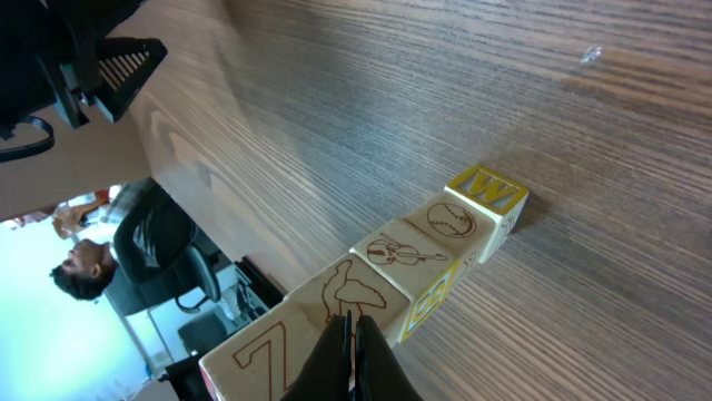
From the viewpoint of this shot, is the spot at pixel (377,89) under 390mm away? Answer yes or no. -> yes
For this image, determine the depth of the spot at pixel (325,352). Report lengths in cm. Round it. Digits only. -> 7
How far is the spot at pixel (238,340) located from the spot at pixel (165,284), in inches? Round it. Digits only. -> 100
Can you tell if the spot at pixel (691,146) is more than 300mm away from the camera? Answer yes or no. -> no
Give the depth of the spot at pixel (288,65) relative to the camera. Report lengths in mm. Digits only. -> 263
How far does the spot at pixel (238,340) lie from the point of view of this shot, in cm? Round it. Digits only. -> 10
